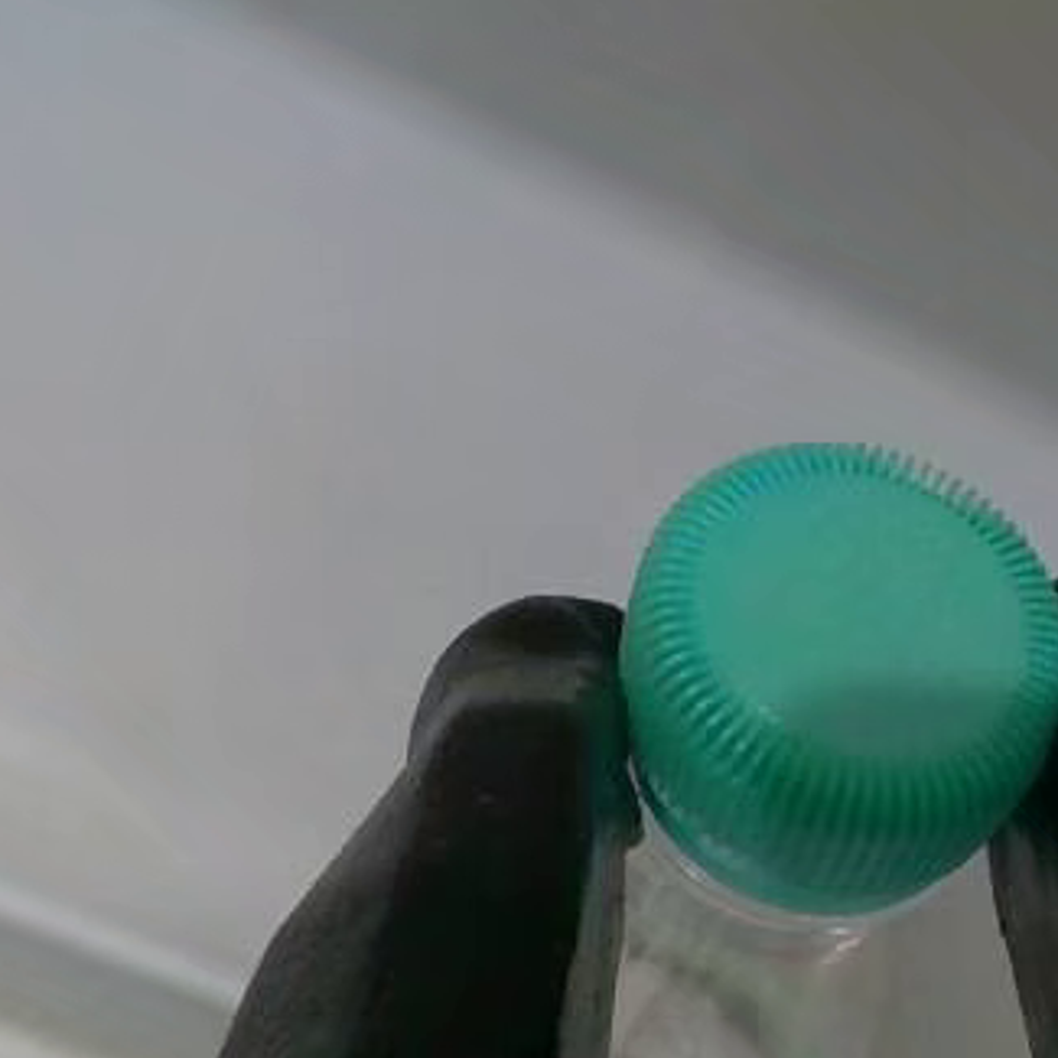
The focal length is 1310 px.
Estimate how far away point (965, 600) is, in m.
0.09
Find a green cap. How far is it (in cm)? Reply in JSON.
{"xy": [844, 672], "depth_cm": 8.3}
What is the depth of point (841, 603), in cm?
8.6
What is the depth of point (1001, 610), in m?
0.09
